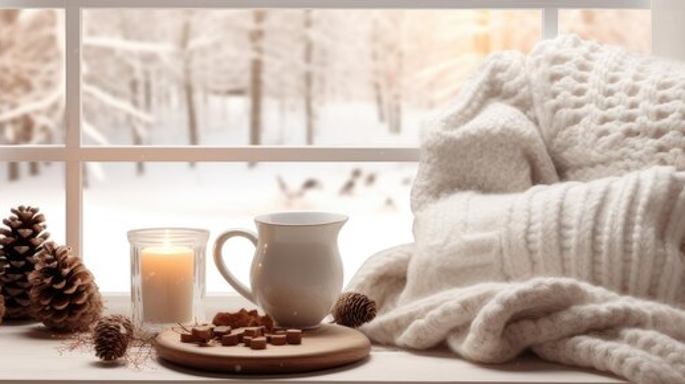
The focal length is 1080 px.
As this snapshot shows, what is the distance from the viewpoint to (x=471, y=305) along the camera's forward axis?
4.58ft

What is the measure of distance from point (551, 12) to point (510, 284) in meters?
0.65

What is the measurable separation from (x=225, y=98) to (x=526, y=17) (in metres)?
0.88

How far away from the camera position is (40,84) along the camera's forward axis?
9.99 feet

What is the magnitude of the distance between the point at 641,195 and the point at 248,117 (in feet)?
5.51

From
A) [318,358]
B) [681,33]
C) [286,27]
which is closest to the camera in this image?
[318,358]

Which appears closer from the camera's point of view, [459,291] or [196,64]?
[459,291]

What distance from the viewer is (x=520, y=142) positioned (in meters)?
1.56

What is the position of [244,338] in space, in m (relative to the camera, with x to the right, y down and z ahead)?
(-0.13, 0.19, 1.39)

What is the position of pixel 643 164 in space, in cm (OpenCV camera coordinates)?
(42, -4, 151)

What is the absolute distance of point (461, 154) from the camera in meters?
1.58

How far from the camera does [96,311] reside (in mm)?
1601

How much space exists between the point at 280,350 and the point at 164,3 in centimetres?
77

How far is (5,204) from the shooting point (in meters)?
2.64

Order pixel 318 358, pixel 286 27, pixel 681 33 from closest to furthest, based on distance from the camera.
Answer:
pixel 318 358
pixel 681 33
pixel 286 27

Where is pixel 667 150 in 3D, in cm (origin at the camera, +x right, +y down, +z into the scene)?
(45, -6, 150)

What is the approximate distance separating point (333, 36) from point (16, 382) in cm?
172

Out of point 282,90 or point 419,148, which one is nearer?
point 419,148

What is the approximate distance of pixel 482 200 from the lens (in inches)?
60.2

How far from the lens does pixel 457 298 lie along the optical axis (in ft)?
4.64

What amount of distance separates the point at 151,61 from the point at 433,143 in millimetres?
1622

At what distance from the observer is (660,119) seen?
4.99 ft
